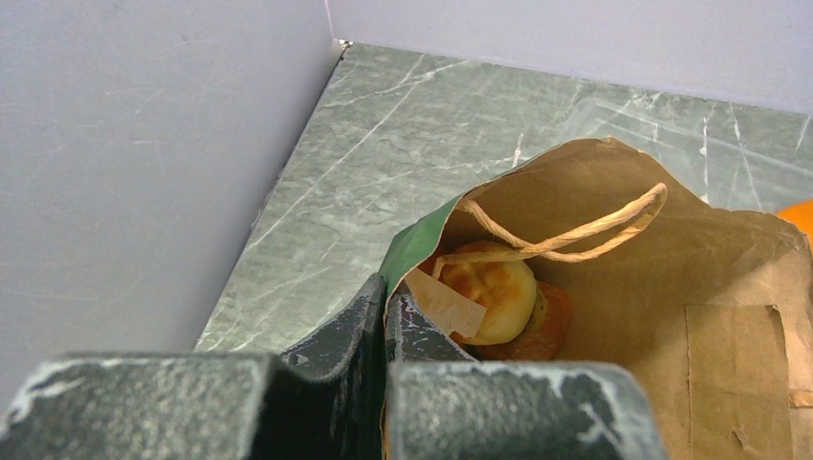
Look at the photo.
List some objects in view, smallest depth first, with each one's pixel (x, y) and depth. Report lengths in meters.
1. round bread bun: [548, 326], 0.254 m
2. clear plastic container: [726, 175], 0.490 m

